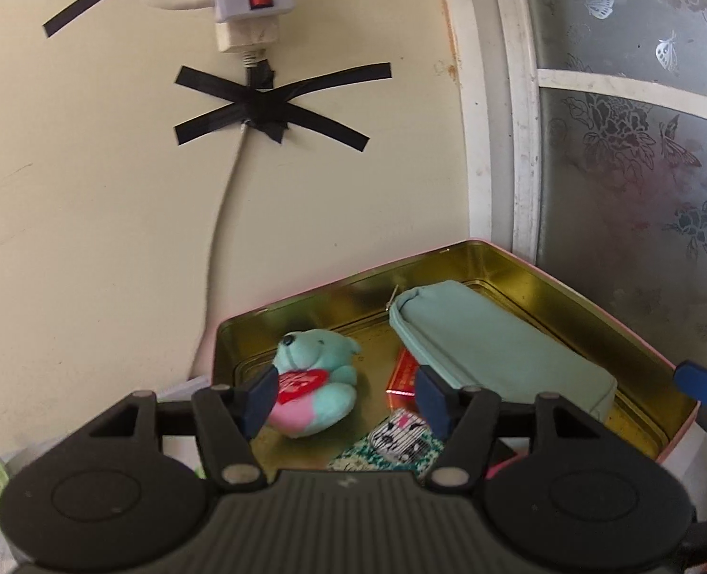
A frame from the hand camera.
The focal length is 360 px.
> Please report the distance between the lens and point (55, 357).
10.9 inches
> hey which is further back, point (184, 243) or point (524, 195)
Point (524, 195)
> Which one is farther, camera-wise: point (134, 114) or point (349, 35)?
Point (349, 35)
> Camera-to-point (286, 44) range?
11.0 inches
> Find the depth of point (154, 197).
11.1 inches
